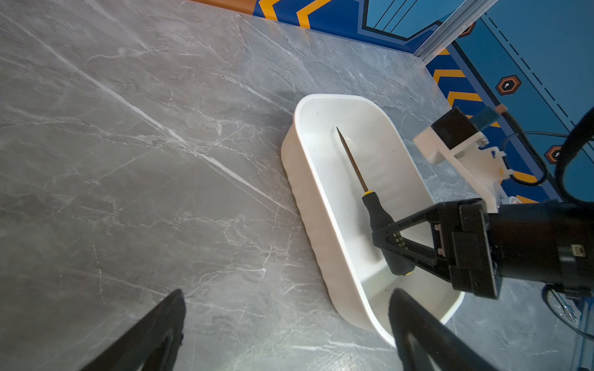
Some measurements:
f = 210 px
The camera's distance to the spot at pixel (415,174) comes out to 288mm.
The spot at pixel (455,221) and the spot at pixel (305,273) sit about 149mm from each other.
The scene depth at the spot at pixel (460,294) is 225mm.
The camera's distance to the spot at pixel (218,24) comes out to 309mm.
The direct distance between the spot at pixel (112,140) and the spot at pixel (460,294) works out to 370mm.
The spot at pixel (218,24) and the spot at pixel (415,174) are 347mm apart.
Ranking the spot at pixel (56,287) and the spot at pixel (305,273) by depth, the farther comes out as the spot at pixel (305,273).
